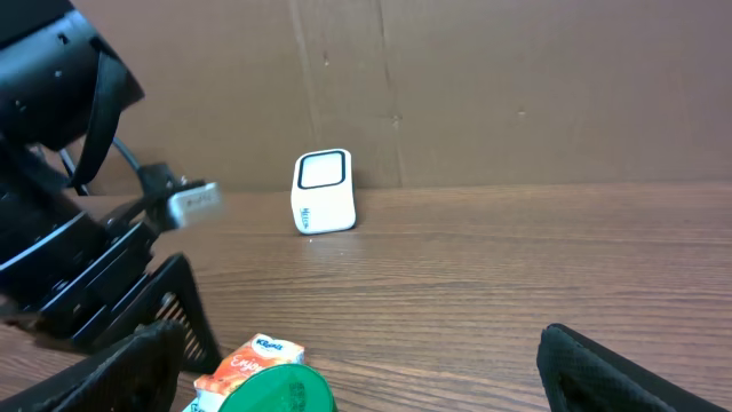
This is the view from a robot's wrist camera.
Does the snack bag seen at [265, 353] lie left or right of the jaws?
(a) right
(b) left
b

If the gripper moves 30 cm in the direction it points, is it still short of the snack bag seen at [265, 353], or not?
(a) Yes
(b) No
b

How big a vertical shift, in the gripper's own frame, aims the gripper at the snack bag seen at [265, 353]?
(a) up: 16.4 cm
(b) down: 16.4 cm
b

